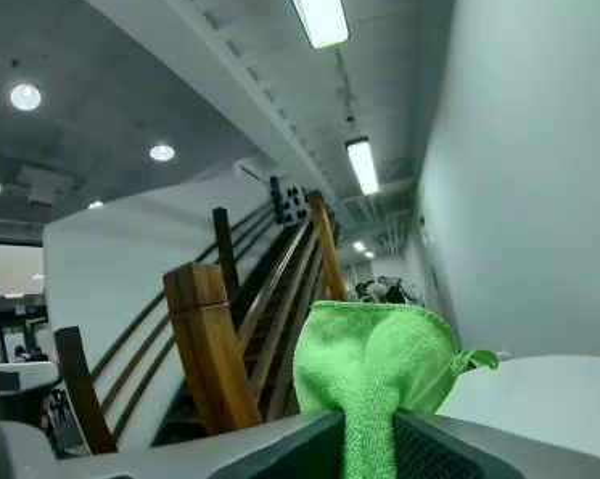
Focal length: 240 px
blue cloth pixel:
not in frame
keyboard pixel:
no keyboard in this image
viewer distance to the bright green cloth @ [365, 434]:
0.080 m
